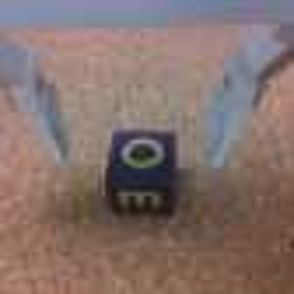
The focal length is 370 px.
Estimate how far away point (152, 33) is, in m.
0.316
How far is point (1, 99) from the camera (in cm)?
27.3
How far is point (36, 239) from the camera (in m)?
0.203
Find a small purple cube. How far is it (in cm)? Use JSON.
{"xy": [141, 169], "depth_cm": 18.8}
